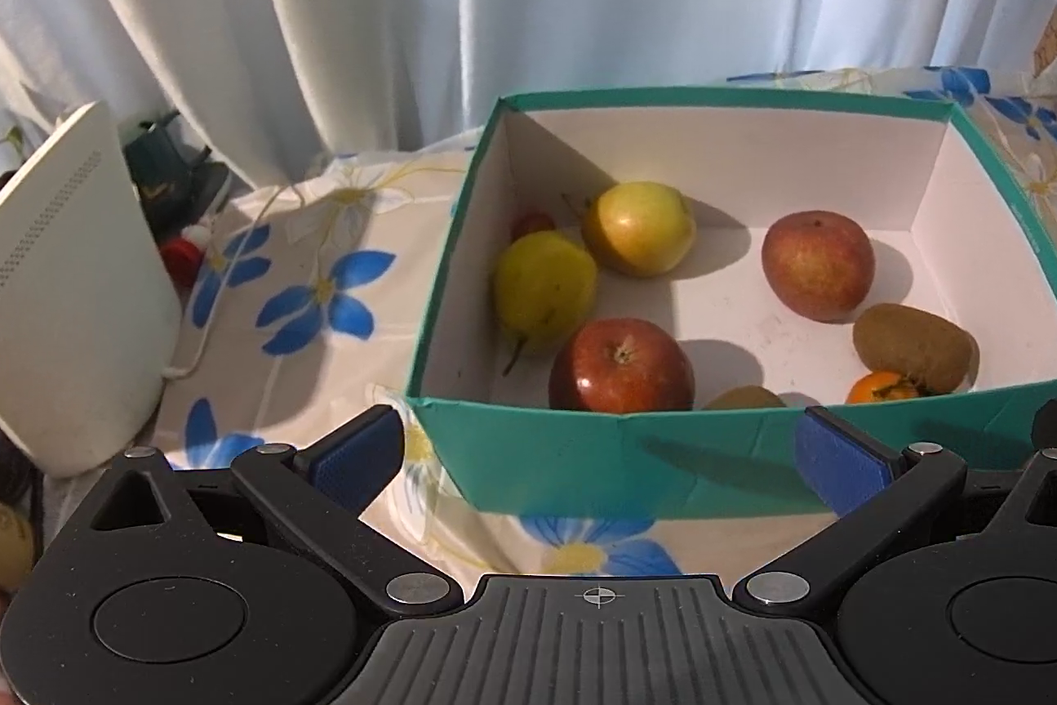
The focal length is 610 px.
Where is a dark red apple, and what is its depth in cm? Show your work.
Position in the image: (620, 366)
Endpoints: (554, 365), (691, 365)
Size in the image = 691 - 554 = 137 px
Actual size ≈ 6.4 cm
Depth = focal length · actual size / size in the image = 610 · 6.4 / 137 = 28.5 cm
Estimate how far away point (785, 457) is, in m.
0.22
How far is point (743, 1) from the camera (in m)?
0.52
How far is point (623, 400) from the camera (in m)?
0.26
